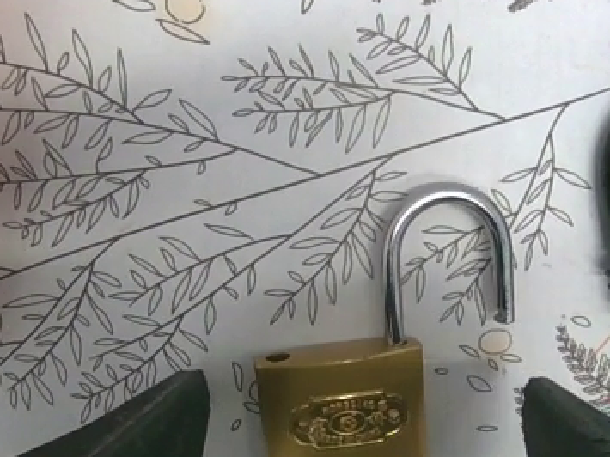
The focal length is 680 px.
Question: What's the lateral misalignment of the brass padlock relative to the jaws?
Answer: Left 0.4 cm

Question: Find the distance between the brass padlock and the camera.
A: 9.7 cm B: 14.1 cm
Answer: B

